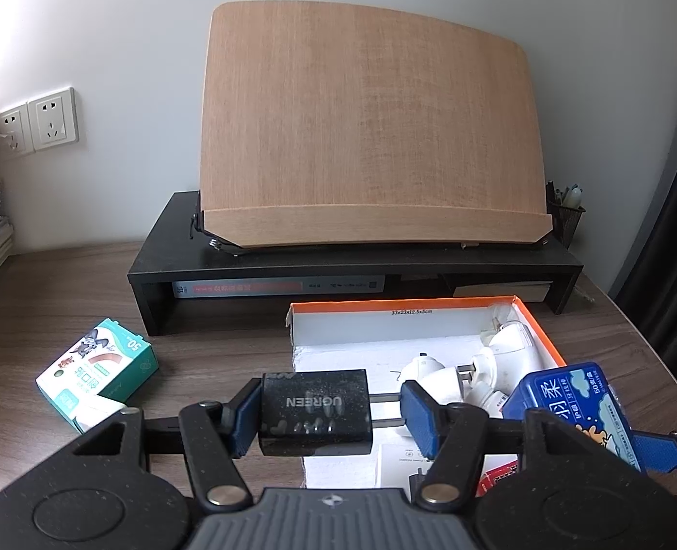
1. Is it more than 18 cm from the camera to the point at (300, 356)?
yes
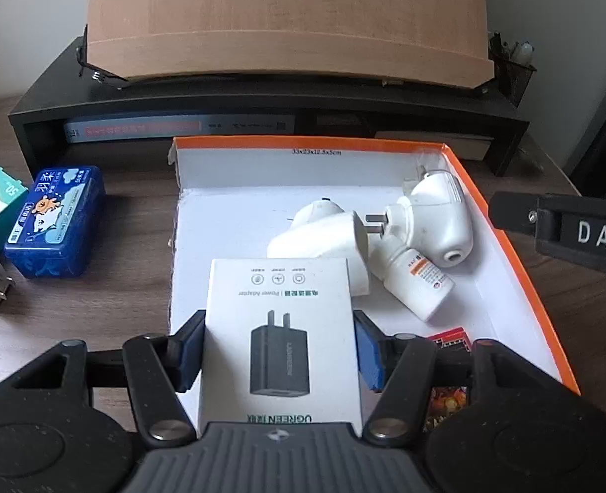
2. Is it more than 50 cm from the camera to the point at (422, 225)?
no
